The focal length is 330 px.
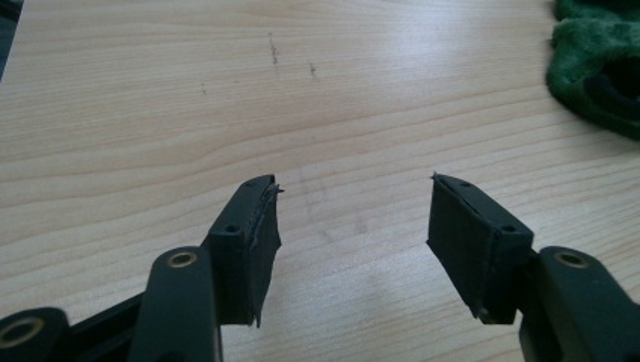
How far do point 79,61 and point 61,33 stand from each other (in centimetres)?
3.0

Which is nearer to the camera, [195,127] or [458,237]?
[458,237]

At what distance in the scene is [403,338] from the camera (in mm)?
126

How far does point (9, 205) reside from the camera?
0.14m

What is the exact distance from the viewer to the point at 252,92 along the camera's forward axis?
18.4cm

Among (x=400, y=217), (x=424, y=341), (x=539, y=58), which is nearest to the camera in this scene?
(x=424, y=341)

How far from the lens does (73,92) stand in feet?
0.58

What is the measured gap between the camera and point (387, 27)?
0.22 metres

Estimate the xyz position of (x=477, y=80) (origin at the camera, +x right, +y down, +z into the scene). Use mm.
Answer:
(96, -61, 198)

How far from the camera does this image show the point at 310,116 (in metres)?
0.18

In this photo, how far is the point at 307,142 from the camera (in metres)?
0.17

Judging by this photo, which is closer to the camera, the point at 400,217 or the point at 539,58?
the point at 400,217

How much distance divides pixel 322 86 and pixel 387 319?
12.7 centimetres

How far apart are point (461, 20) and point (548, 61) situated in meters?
0.06

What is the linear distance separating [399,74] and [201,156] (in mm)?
123

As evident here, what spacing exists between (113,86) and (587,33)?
28.3cm

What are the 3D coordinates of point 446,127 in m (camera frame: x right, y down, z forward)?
(0.069, -0.029, 0.179)

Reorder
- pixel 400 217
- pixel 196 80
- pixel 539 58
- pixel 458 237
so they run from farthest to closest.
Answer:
1. pixel 539 58
2. pixel 196 80
3. pixel 400 217
4. pixel 458 237

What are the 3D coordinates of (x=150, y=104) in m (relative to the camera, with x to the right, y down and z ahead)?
(-0.092, -0.041, 0.176)

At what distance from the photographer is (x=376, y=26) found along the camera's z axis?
21.8 cm

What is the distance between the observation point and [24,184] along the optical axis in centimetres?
14.9

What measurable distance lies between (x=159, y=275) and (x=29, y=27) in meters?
0.23
